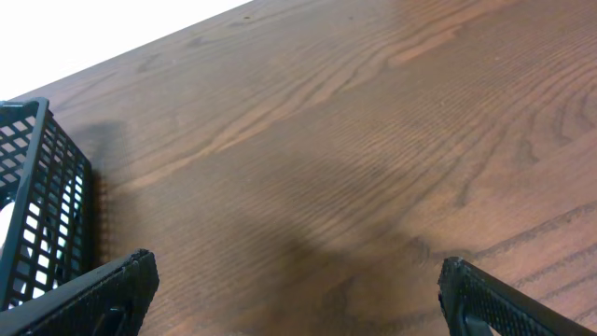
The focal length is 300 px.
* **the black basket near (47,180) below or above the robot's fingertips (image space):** above
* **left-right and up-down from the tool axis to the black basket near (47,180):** left by 7.8 inches, then down by 1.5 inches
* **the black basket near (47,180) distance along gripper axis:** 5.4 inches
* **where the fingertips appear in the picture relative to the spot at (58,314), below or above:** above
